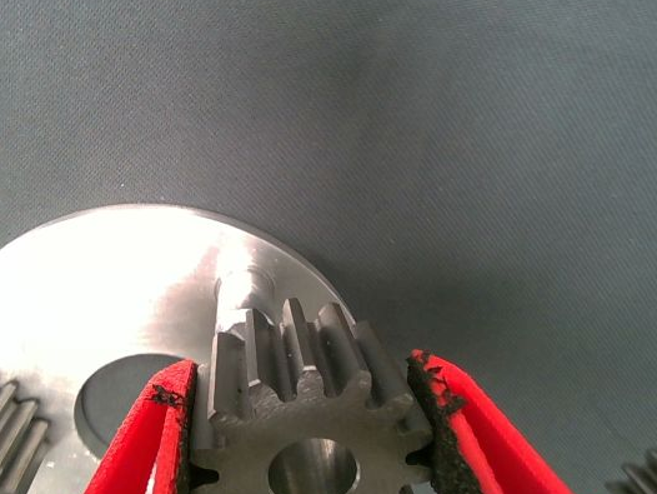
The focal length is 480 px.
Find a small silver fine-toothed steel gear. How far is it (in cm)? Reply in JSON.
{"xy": [309, 418], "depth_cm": 7.5}
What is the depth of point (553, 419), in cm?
16.6
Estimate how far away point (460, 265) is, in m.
0.14
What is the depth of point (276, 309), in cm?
13.6
